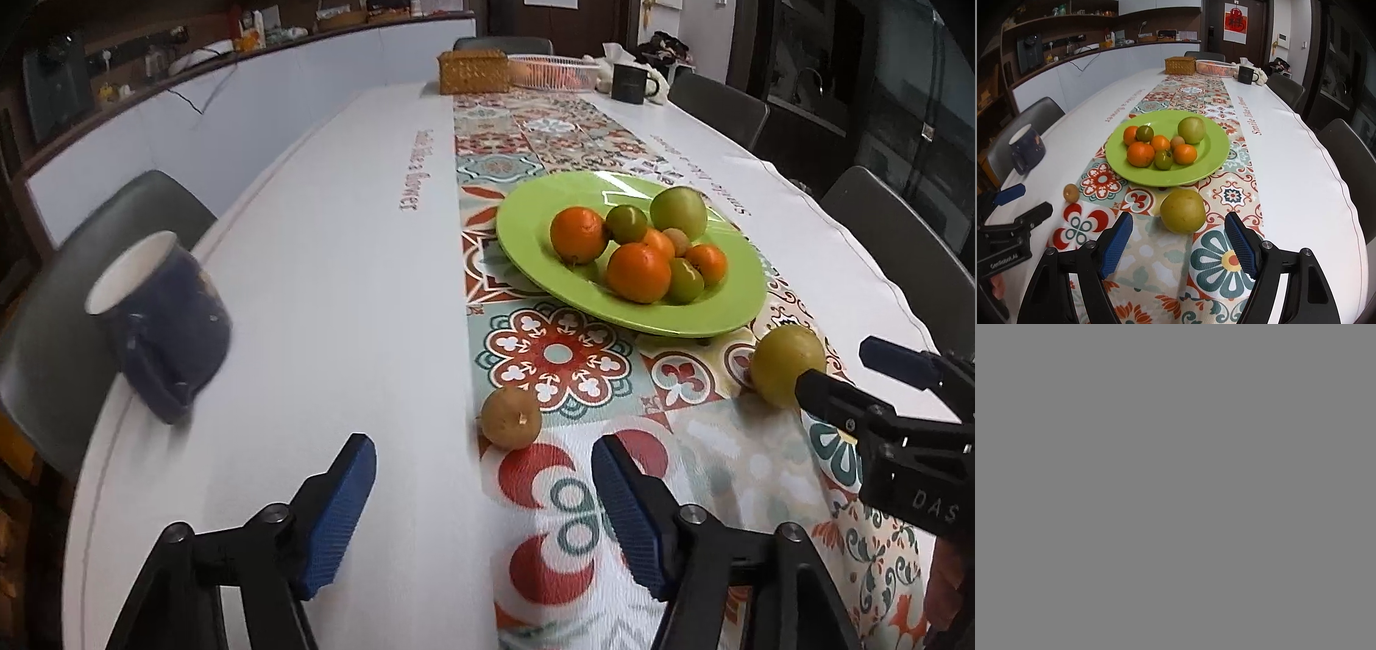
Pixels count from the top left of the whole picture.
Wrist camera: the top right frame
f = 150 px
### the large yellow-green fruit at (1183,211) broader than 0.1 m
No

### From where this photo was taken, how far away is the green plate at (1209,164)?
Somewhere near 0.223 m.

